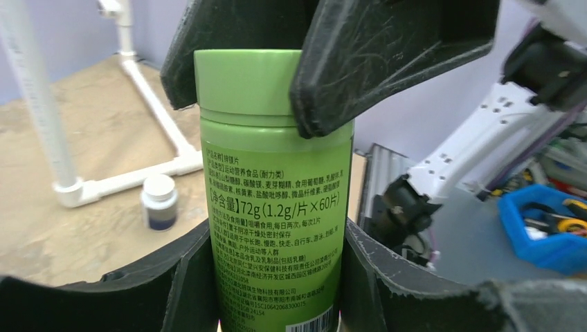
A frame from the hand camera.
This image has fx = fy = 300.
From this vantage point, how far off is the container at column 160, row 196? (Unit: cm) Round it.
42 centimetres
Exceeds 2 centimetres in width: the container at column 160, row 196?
yes
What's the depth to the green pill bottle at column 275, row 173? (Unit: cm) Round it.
8 centimetres
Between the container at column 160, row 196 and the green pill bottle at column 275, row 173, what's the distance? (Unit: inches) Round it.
15 inches
